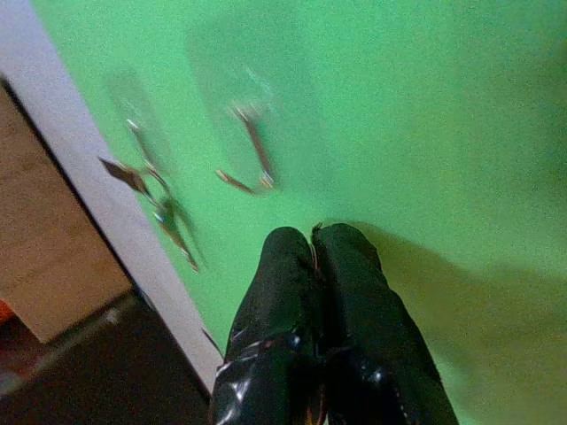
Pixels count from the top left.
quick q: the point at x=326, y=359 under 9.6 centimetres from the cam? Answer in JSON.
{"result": true}

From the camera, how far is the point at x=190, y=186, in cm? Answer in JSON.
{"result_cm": 18.1}

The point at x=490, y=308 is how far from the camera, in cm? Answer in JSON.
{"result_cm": 8.1}

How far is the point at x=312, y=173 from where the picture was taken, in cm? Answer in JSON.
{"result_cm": 10.3}

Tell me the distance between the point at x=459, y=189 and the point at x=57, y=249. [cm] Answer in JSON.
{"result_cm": 62.0}

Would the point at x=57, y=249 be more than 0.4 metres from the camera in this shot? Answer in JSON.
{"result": true}

